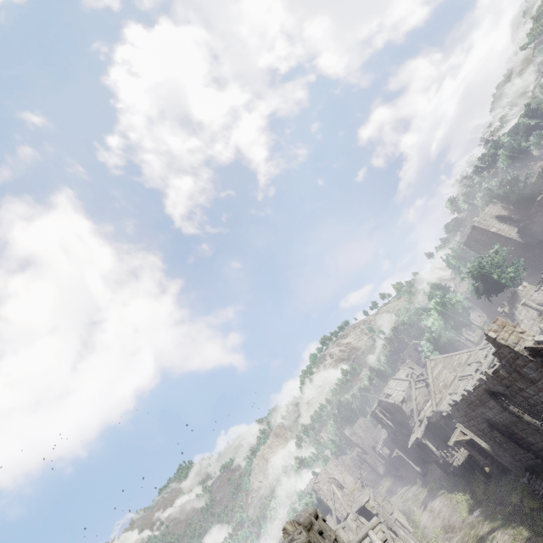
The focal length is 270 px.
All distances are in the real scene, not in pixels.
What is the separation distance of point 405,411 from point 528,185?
37500 mm

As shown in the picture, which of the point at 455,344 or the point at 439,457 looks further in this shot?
the point at 455,344

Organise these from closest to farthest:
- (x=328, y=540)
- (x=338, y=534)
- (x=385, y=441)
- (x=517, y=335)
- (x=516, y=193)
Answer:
(x=328, y=540) < (x=517, y=335) < (x=338, y=534) < (x=516, y=193) < (x=385, y=441)

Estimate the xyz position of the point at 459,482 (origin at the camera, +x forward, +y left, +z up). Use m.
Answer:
(26.06, -18.04, -20.24)

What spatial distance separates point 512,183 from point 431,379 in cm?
3178

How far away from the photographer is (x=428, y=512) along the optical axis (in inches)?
1172

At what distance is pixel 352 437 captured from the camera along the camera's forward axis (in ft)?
252

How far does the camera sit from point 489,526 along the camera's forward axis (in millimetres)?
17344

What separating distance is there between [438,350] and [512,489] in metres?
25.2

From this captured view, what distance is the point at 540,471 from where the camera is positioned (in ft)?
53.3

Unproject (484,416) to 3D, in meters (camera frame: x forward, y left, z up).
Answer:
(17.72, -13.93, -9.44)

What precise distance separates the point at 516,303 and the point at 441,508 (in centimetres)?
2182

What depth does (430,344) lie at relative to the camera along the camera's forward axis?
4209 cm

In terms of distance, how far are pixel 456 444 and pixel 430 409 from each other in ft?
14.8

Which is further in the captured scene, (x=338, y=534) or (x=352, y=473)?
(x=352, y=473)

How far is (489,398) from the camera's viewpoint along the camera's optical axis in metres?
16.2

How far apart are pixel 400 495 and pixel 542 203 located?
1911 inches

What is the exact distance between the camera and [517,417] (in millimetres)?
15578

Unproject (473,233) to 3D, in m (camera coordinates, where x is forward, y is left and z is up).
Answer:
(37.28, -27.79, 5.18)

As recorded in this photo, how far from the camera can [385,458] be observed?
199 ft

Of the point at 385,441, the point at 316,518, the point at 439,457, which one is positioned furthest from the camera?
the point at 385,441

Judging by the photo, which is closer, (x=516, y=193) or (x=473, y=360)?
(x=473, y=360)

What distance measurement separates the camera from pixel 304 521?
7.22m
